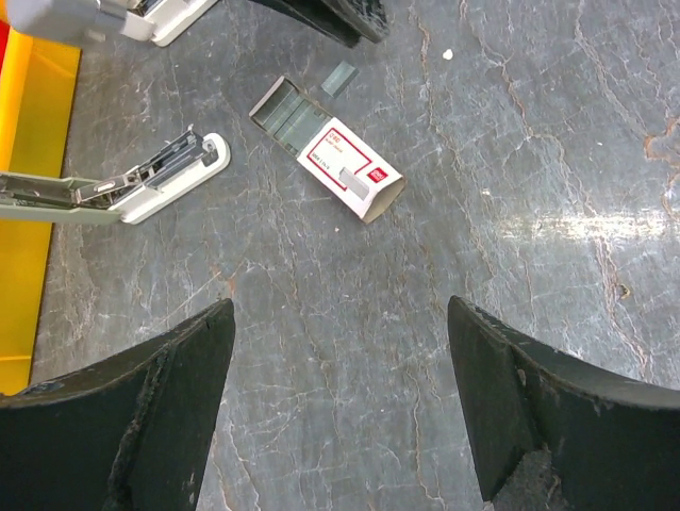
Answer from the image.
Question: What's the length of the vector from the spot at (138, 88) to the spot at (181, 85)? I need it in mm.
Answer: 46 millimeters.

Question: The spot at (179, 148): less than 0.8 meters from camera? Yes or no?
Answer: Yes.

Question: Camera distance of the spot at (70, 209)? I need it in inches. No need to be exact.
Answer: 12 inches.

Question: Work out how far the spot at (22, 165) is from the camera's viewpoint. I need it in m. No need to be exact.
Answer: 0.33 meters.

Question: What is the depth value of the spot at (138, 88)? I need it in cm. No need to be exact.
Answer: 36 centimeters.

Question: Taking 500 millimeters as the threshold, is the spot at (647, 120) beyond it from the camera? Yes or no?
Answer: No.

